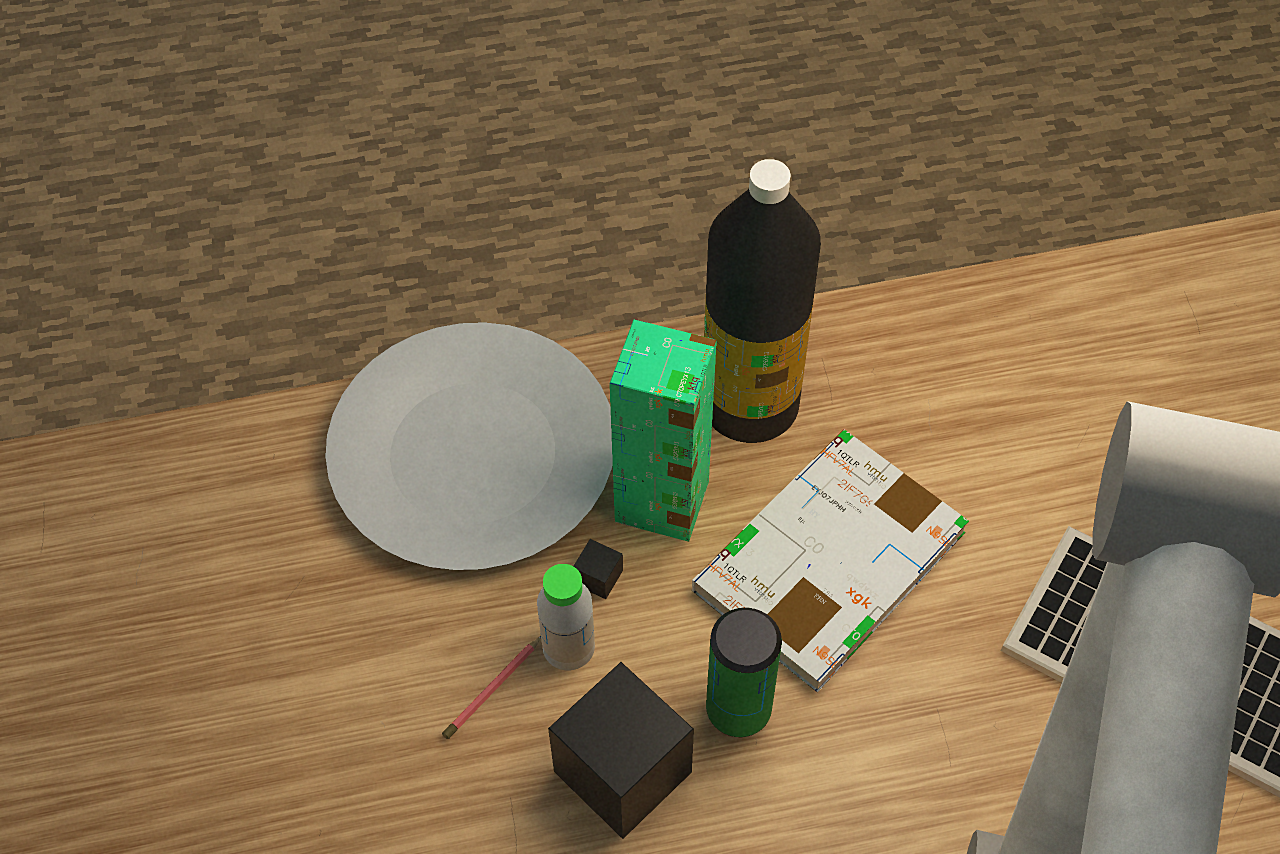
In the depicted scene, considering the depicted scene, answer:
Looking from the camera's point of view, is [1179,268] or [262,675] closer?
[262,675]

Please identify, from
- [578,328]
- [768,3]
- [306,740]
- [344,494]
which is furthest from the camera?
[768,3]

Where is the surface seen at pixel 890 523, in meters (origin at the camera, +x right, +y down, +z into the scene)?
(0.211, 0.081, 1.467)

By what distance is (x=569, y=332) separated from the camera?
241.3 cm

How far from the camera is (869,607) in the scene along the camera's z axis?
142.6cm

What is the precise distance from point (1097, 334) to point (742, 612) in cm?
50.3

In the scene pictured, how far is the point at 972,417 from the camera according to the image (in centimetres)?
154.7

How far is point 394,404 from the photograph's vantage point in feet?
5.080

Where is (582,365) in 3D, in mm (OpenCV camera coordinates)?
(-51, -55, 1552)

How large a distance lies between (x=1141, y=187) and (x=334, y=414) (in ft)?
4.810

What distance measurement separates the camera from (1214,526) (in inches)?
33.59

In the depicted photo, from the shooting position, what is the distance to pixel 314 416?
5.093 ft

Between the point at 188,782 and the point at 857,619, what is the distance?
0.549m

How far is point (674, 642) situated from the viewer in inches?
56.44

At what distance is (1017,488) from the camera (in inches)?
59.39

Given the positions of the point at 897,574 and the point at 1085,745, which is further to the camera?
the point at 897,574

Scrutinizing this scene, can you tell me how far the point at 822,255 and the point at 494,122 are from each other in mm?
542
